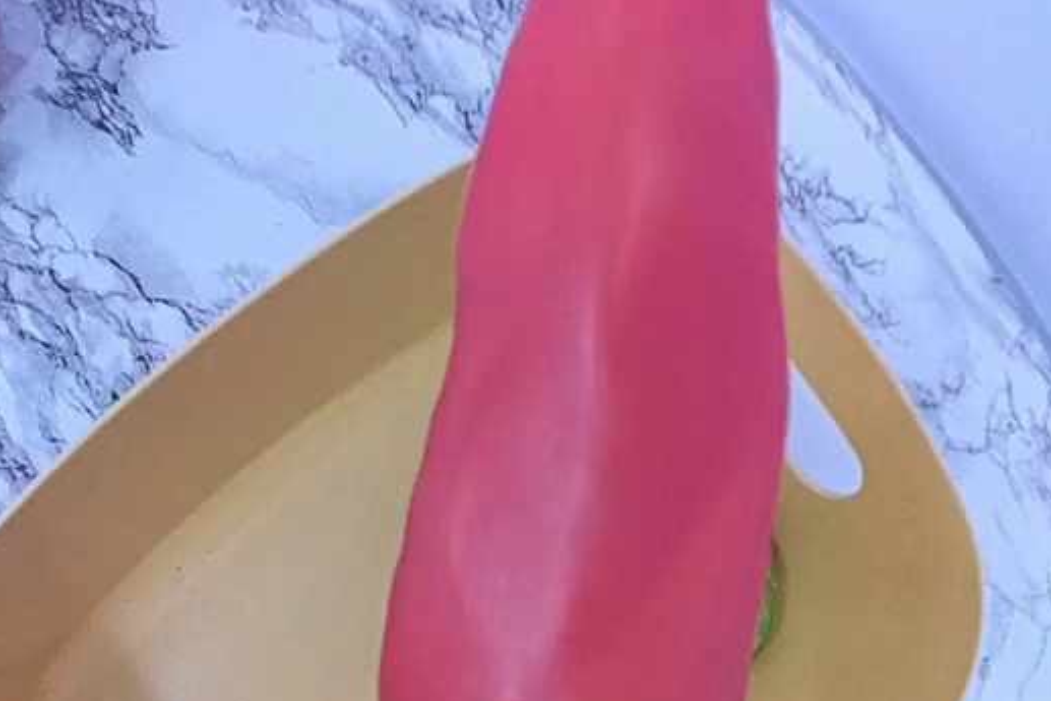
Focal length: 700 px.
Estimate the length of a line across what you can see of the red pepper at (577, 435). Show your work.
Actual span ≈ 3.2 cm
Opposite edges: (435, 417), (782, 463)
Span in pixels = √((782 − 435)² + (463 − 417)²) = 350 px
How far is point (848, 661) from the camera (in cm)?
21.3
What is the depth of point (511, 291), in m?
0.06
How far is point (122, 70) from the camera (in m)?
0.25
